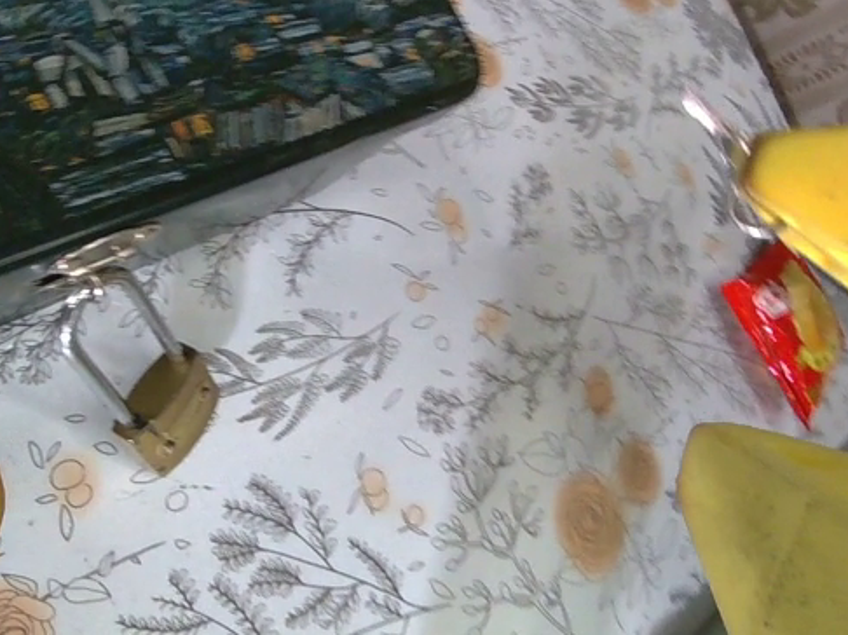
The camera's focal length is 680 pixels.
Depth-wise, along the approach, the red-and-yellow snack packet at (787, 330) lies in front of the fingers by 22.9 centimeters.
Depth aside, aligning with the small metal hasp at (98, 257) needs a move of 4.6 centimeters left and 0.7 centimeters up.
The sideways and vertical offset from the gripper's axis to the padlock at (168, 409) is 4.4 centimeters left and 5.2 centimeters down.
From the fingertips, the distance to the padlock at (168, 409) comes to 9.7 centimeters.
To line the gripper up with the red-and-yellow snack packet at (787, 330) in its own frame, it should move 24.5 centimeters right and 14.0 centimeters down.
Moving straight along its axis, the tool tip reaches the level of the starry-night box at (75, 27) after 6.8 centimeters.
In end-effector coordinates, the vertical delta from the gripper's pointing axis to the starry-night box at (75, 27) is 4.7 centimeters up.
